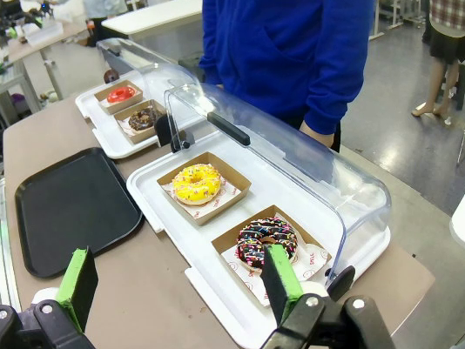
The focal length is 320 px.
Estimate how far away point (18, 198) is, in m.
0.69
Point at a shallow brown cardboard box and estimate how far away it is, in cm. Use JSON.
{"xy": [228, 173], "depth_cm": 60.9}
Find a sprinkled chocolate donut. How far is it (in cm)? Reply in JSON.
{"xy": [274, 231], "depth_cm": 46.8}
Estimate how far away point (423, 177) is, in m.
1.61
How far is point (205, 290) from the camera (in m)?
0.43
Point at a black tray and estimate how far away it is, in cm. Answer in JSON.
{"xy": [75, 204], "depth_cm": 65.0}
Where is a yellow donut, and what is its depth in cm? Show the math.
Location: (197, 183)
Edges: (172, 184), (220, 184)
Span in pixels = 220 − 172 = 48 px
Real span ≈ 9.1 cm
Depth = focal length × real span / span in pixels = 320 × 9.1 / 48 = 60.7 cm
